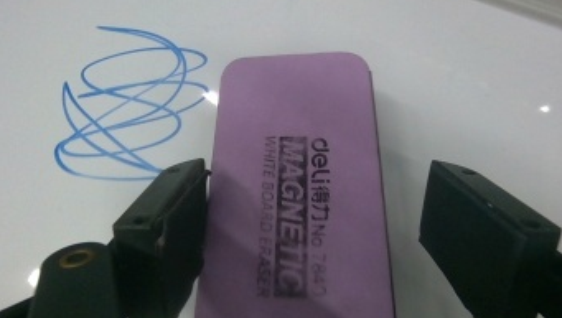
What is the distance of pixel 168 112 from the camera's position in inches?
6.02

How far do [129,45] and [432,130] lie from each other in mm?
142

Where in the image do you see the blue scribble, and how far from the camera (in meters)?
(129,106), 0.156 meters

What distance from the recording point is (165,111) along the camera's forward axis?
0.15m

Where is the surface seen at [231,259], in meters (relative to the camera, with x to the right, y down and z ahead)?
(-0.012, 0.024, 0.085)

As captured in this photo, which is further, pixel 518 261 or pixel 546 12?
pixel 546 12

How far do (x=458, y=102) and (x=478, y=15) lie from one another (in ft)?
0.15

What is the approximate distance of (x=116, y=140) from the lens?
5.90 inches

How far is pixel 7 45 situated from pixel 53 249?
0.382ft

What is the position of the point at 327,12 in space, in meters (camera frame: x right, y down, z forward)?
(0.022, -0.068, 0.168)

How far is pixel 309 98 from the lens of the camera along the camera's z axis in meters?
0.10

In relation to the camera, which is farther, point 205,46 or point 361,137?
point 205,46

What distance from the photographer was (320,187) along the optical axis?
3.50 inches

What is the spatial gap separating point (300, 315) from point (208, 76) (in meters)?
0.11

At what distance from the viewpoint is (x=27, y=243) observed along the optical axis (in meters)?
0.14

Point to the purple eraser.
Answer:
[302, 208]

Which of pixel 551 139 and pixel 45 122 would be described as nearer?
pixel 551 139

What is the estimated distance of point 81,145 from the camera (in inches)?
5.93

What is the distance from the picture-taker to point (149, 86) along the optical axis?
6.30 inches
